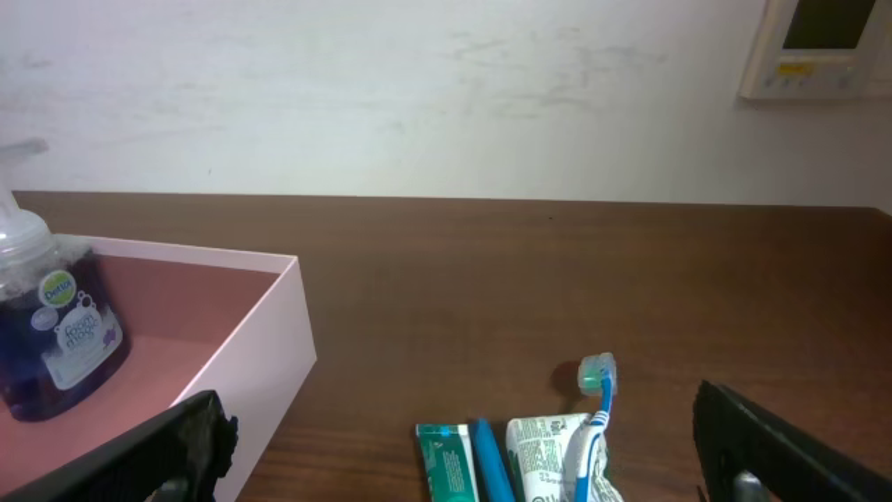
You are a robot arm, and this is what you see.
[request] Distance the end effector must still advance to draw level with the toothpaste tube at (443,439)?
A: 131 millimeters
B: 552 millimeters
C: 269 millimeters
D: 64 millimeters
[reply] A
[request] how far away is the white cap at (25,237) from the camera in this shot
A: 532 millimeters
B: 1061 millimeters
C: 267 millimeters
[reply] C
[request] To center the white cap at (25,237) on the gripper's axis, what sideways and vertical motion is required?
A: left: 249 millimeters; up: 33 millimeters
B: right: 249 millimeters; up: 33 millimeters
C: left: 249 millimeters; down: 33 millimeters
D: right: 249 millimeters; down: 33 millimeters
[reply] C
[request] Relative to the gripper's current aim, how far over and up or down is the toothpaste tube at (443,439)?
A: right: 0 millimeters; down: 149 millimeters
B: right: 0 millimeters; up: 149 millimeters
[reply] A
